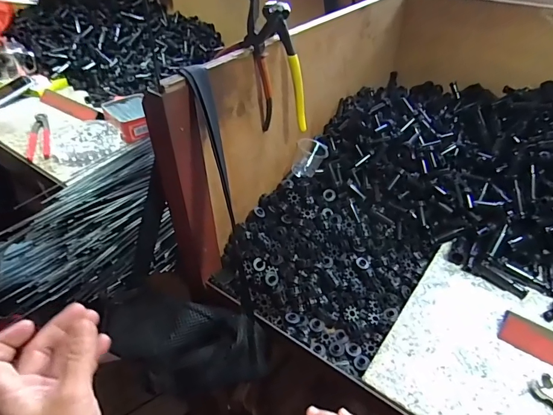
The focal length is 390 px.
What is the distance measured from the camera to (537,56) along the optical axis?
0.705m

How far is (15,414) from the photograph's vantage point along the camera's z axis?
262mm

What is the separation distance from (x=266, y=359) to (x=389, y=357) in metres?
0.159

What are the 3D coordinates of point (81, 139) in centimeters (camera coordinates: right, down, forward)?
(-40.8, -14.4, 82.6)

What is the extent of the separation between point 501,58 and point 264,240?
62.6cm

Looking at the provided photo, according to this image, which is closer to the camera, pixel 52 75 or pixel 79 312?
pixel 79 312

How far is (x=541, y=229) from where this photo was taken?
55.1cm

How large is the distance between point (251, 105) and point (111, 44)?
83.5 centimetres

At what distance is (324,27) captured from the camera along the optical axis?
1.865 ft

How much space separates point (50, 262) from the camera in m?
0.537

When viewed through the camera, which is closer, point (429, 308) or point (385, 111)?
point (429, 308)

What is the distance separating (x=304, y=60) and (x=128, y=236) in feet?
1.179

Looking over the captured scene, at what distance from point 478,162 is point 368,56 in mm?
285

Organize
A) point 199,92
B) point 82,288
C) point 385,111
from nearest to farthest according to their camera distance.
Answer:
point 199,92
point 82,288
point 385,111

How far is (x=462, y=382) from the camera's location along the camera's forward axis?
419mm

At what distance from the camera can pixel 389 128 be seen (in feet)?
2.046

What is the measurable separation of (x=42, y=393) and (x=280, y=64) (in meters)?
0.426

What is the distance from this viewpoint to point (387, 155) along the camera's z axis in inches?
23.94

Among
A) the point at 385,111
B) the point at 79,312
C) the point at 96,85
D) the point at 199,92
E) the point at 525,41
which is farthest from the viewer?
the point at 96,85

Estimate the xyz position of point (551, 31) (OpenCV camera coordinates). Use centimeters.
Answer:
(48.7, -31.1, 66.2)

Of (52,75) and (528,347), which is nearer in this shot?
(528,347)

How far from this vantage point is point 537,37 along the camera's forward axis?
0.689m

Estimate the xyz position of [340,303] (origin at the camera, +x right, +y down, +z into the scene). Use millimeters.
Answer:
(85, 128, 508)
